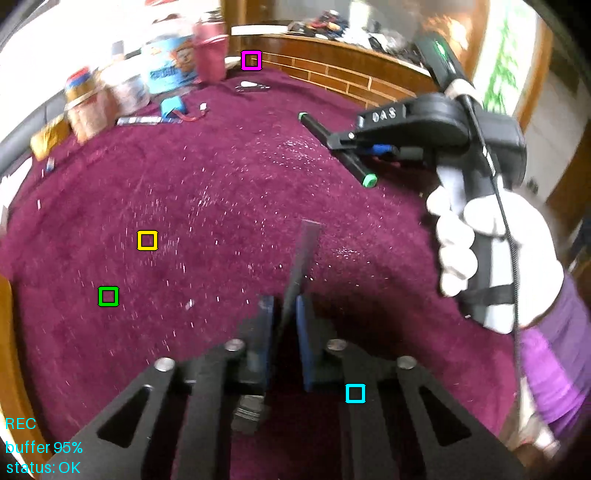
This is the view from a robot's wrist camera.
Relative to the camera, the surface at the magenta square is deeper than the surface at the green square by 0.88 metres.
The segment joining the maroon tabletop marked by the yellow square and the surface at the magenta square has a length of 1.36 metres.
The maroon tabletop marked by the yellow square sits 0.15 metres from the camera.
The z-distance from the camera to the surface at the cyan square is 0.05 metres.
